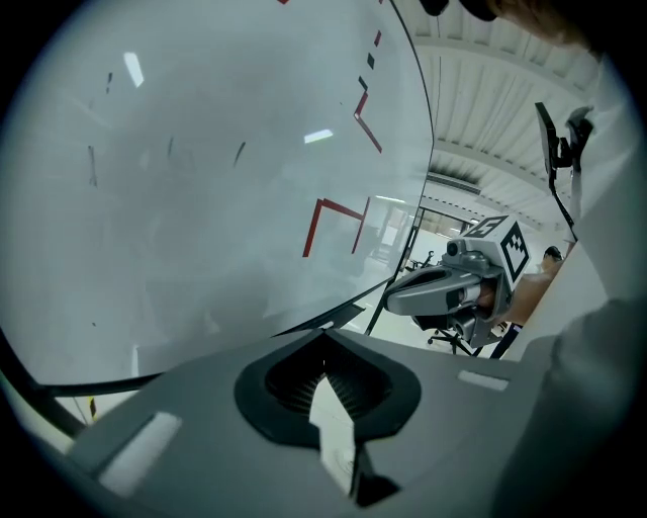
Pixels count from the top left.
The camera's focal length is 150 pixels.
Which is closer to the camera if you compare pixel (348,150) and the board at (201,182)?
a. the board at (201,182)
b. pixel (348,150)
a.
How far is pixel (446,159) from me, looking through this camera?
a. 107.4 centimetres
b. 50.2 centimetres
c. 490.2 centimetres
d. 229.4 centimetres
d.
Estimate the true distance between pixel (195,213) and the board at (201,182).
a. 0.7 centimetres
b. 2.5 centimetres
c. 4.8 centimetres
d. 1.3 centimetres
b.
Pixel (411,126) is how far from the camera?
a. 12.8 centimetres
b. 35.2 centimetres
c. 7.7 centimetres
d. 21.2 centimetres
b.
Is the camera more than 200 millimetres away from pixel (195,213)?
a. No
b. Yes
a.
